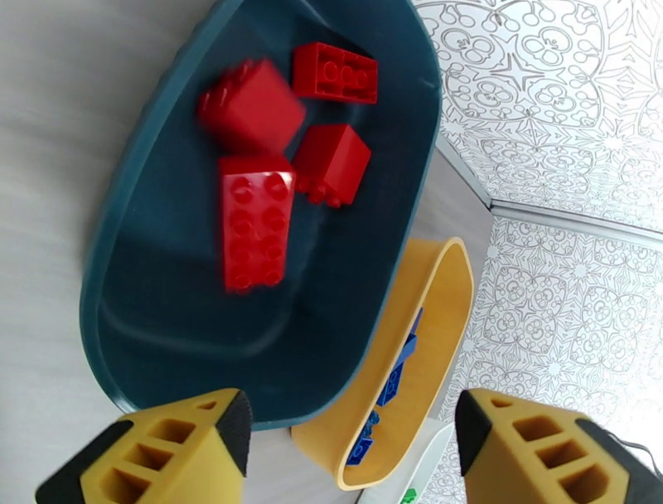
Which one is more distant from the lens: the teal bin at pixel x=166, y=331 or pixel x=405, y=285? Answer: pixel x=405, y=285
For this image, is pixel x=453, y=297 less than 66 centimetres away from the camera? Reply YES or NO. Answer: YES
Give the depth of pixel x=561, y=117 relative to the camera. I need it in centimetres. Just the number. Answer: 28.5
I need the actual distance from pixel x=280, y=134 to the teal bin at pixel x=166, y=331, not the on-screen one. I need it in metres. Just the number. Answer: 0.117
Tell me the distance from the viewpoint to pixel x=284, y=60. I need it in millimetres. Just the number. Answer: 187
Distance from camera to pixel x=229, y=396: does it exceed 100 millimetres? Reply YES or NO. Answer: NO
